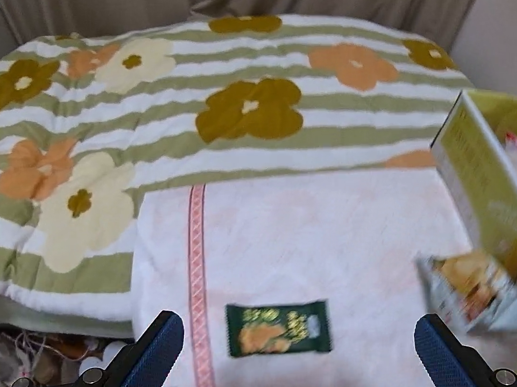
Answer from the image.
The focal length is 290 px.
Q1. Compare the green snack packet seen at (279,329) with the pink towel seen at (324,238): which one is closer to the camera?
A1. green snack packet

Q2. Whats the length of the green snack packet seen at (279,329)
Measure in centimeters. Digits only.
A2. 10.1

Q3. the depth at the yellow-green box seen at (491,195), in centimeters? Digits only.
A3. 29.2

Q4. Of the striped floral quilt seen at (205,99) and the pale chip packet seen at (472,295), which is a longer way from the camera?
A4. striped floral quilt

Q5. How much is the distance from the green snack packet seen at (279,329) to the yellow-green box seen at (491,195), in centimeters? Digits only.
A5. 28.3

